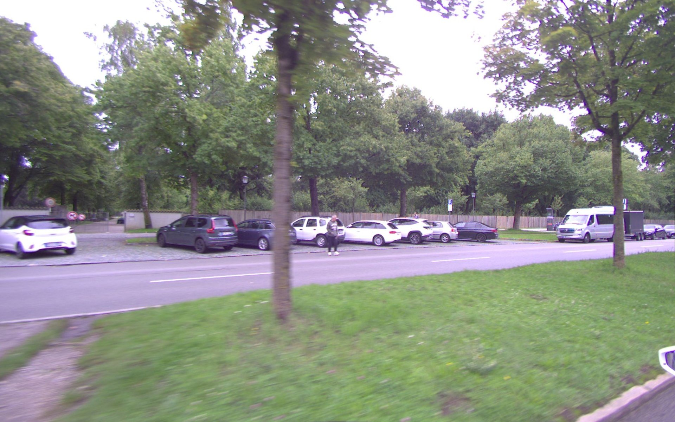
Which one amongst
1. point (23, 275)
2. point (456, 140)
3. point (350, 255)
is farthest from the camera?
point (456, 140)

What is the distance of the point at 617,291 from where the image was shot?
6.11 meters

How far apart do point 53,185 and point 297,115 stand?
177 ft

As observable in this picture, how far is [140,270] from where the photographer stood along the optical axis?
30.8 ft

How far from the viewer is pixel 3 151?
85.5 feet

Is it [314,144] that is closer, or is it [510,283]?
[510,283]

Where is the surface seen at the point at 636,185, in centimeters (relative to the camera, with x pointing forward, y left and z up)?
(5945, -5084, 459)

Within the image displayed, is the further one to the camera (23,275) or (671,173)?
(671,173)

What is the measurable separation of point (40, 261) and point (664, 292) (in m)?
16.6

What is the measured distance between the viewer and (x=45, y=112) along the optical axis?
55.8 feet

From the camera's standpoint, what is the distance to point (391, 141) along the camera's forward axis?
20.3 meters

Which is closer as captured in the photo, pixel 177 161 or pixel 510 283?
pixel 510 283

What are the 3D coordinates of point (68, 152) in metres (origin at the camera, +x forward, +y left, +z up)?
(27.91, 21.93, 4.77)

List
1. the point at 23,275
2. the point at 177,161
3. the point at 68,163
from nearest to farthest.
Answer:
the point at 23,275 → the point at 177,161 → the point at 68,163

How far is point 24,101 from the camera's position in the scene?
1482 centimetres

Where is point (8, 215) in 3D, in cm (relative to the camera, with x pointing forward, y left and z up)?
(2343, 2241, -11)

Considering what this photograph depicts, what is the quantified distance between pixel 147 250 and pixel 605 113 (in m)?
16.8

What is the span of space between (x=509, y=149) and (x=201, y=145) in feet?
95.3

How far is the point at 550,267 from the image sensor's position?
8.46m

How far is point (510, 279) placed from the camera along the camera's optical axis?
668cm

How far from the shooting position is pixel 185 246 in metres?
16.4

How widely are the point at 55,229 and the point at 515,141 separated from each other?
127 ft

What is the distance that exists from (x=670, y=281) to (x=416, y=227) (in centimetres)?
1523
